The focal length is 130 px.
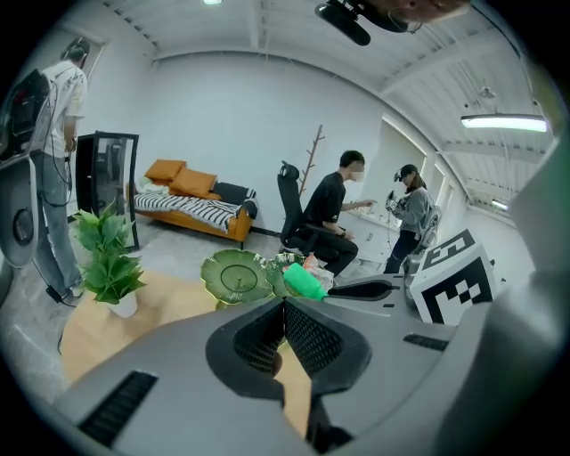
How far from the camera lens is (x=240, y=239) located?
4.710 feet

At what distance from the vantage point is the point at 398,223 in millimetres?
2131

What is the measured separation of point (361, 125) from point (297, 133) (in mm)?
1048

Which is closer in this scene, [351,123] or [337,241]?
[337,241]

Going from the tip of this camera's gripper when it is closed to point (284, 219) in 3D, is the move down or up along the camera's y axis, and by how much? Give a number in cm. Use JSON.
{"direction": "up", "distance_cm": 22.7}

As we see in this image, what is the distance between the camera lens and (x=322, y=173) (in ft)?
6.056

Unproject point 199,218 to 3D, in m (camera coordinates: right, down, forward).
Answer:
(-0.869, -0.126, 1.273)

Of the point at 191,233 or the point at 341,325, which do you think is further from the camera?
the point at 191,233

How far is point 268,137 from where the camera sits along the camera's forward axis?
1.619 m

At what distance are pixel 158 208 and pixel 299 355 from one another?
1.848 m

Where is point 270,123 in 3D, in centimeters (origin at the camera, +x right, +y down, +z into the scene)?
(-18.0, -146.0, 154.6)

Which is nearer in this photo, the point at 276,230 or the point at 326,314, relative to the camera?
the point at 326,314

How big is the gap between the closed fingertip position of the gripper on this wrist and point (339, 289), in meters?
0.118

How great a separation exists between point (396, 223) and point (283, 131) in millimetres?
2516

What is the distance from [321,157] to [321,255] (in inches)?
55.69

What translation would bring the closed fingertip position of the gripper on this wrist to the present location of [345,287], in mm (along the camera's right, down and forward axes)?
(85, 33, 76)

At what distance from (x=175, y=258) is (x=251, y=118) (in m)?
1.931

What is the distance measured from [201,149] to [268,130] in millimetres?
976

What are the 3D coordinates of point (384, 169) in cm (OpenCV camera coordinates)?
(172.1, -104.7, 188.4)

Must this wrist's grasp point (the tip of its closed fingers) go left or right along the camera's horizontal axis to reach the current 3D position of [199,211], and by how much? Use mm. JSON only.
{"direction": "left", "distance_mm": 912}

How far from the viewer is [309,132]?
162.1cm

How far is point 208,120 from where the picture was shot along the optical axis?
1434 millimetres

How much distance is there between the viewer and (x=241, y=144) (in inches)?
64.01

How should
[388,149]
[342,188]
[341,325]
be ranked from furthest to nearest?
[388,149]
[342,188]
[341,325]

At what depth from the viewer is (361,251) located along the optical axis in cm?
182.6

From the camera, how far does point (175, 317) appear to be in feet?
0.992

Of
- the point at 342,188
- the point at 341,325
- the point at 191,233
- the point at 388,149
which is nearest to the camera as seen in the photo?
the point at 341,325
